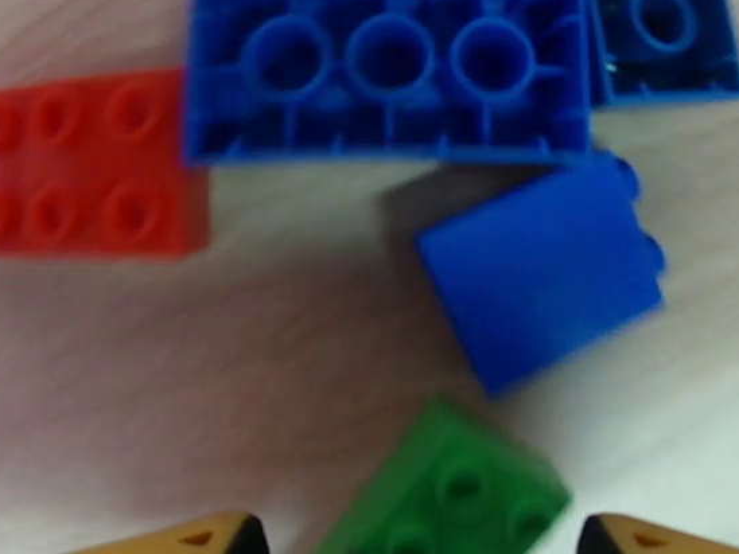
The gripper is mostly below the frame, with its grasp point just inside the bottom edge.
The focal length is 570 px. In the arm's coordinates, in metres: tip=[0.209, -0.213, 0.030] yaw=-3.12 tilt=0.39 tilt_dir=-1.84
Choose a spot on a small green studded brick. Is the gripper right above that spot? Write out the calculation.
Small green studded brick: pixel (427, 537)
Going straight down, the gripper lands at: (429, 536)
Error right in the image ≈ 0.000 m
Error up in the image ≈ 0.000 m
Image right, in the arm's axes = (cos(yaw), sin(yaw)) = (cos(-3.12), sin(-3.12)) = (-1.000, -0.022)
Image up, in the arm's axes = (-sin(yaw), cos(yaw)) = (0.022, -1.000)
Move = error right × image right + error up × image up = 0.000 × (-1.000, -0.022) + 0.000 × (0.022, -1.000) = (0.000, 0.000) m
New position = tip + move = (0.209, -0.213) + (0.000, 0.000) = (0.209, -0.213) m
Distance to move = √(0.000² + 0.000²) = 0.000 m
Lined up (within 0.02 m)? 0.000 < 0.02, so yes
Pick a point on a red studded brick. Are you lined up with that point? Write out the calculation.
Red studded brick: pixel (58, 167)
Going straight down, the gripper lands at: (429, 536)
Error right in the image ≈ -0.064 m
Error up in the image ≈ 0.065 m
Image right, in the arm's axes = (cos(yaw), sin(yaw)) = (cos(-3.12), sin(-3.12)) = (-1.000, -0.022)
Image up, in the arm's axes = (-sin(yaw), cos(yaw)) = (0.022, -1.000)
Move = error right × image right + error up × image up = -0.064 × (-1.000, -0.022) + 0.065 × (0.022, -1.000) = (0.065, -0.064) m
New position = tip + move = (0.209, -0.213) + (0.065, -0.064) = (0.274, -0.277) m
Distance to move = √(0.065² + (-0.064)²) = 0.091 m
Lined up (within 0.02 m)? 0.091 ≥ 0.02, so no
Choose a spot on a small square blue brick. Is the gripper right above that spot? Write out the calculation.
Small square blue brick: pixel (662, 19)
Going straight down, the gripper lands at: (429, 536)
Error right in the image ≈ 0.044 m
Error up in the image ≈ 0.094 m
Image right, in the arm's axes = (cos(yaw), sin(yaw)) = (cos(-3.12), sin(-3.12)) = (-1.000, -0.022)
Image up, in the arm's axes = (-sin(yaw), cos(yaw)) = (0.022, -1.000)
Move = error right × image right + error up × image up = 0.044 × (-1.000, -0.022) + 0.094 × (0.022, -1.000) = (-0.042, -0.095) m
New position = tip + move = (0.209, -0.213) + (-0.042, -0.095) = (0.167, -0.308) m
Distance to move = √((-0.042)² + (-0.095)²) = 0.104 m
Lined up (within 0.02 m)? 0.104 ≥ 0.02, so no
